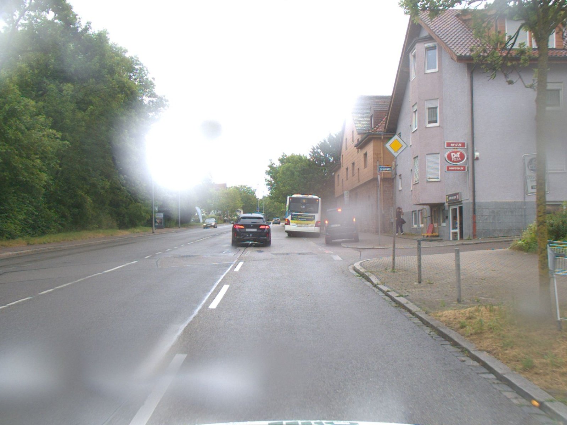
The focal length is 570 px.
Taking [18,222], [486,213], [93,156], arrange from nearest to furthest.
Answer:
1. [486,213]
2. [18,222]
3. [93,156]

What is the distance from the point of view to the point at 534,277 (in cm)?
1179

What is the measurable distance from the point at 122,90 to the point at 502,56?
38370 mm

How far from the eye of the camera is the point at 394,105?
39061 millimetres

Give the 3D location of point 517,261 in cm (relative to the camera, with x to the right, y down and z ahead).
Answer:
(597, 120, 1463)

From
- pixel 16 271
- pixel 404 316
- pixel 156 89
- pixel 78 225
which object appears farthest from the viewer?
pixel 156 89

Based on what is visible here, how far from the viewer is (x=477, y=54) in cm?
825

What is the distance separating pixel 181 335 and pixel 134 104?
153 ft

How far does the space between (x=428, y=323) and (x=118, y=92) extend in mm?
39687

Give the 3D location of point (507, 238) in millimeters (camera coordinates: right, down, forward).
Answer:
(9955, 1091, 25404)

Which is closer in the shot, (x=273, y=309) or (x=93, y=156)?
(x=273, y=309)

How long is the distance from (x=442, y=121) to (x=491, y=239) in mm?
7549

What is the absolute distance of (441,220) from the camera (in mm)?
31067

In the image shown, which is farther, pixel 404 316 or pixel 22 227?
pixel 22 227

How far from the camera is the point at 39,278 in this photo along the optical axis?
1325cm

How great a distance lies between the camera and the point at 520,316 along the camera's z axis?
6996 mm

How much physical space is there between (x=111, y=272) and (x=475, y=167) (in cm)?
1802

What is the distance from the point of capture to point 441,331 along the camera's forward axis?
7596 mm

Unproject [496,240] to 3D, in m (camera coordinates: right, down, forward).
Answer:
(9.26, 1.15, 24.84)

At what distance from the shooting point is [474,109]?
26467 mm

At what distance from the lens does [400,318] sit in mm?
8242

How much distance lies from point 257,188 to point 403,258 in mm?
11069

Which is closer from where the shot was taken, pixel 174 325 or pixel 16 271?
pixel 174 325
